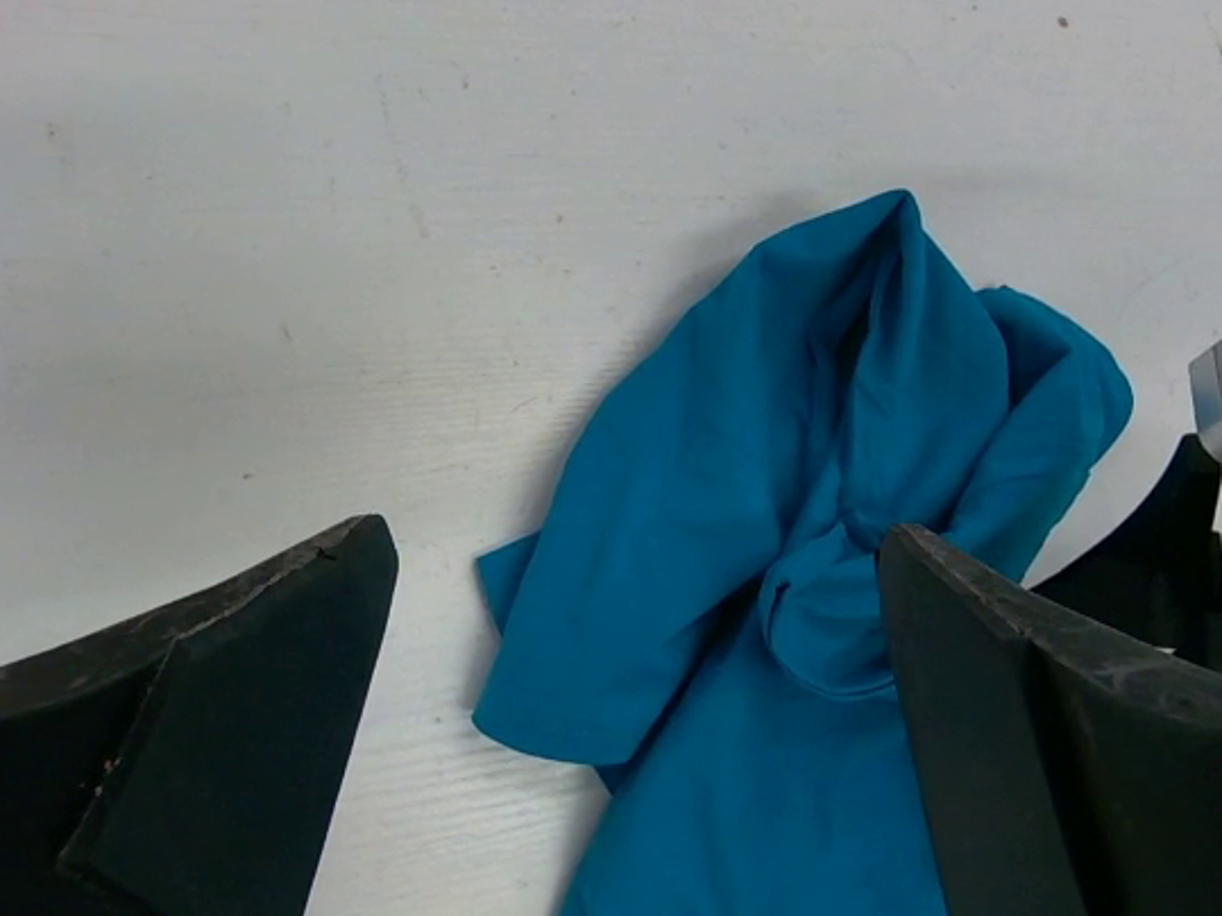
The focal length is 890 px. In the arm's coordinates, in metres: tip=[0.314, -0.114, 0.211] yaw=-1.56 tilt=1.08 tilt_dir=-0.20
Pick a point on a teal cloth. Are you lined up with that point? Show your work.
Teal cloth: at (692, 649)
Going straight down, the gripper lands at: (462, 560)
Offset right in the image ≈ 0.075 m
Offset up in the image ≈ -0.031 m
Image right, in the arm's axes = (cos(yaw), sin(yaw)) = (cos(-1.56), sin(-1.56)) = (0.011, -1.000)
Image up, in the arm's axes = (-sin(yaw), cos(yaw)) = (1.000, 0.011)
Move = offset right × image right + offset up × image up = 0.075 × (0.011, -1.000) + (-0.031) × (1.000, 0.011) = (-0.030, -0.075) m
Goal = tip + move = (0.314, -0.114) + (-0.030, -0.075) = (0.284, -0.189) m
Distance to move = √((-0.030)² + (-0.075)²) = 0.081 m
Lined up (within 0.02 m)? 0.081 ≥ 0.02, so no
